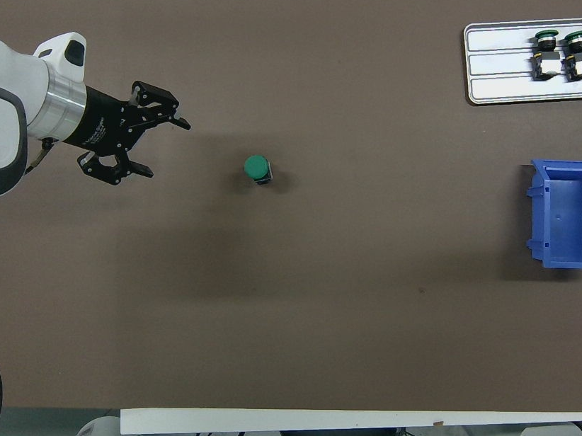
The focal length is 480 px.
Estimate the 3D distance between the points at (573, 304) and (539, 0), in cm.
54.6
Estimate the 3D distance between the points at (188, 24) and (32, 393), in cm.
68.7
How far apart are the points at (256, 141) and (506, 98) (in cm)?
45.0
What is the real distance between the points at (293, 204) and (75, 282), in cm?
39.5
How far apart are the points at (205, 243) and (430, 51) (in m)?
0.527
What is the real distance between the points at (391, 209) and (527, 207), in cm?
23.6
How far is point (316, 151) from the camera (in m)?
0.855
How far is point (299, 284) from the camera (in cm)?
84.1
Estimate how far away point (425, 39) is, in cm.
87.7
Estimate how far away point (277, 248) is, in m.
0.844
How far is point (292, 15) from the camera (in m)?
0.881
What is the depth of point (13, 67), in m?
0.497
